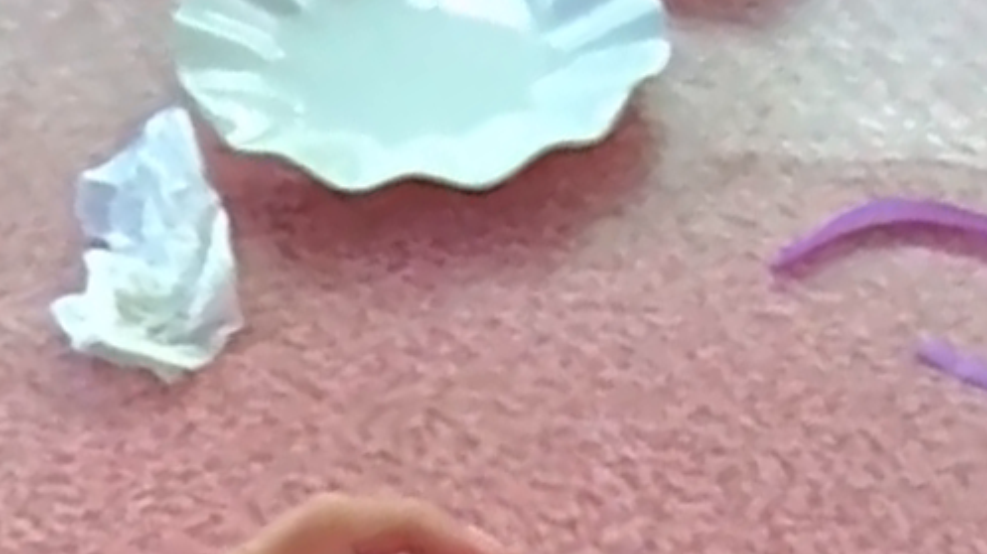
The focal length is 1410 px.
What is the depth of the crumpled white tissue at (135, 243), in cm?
48.6
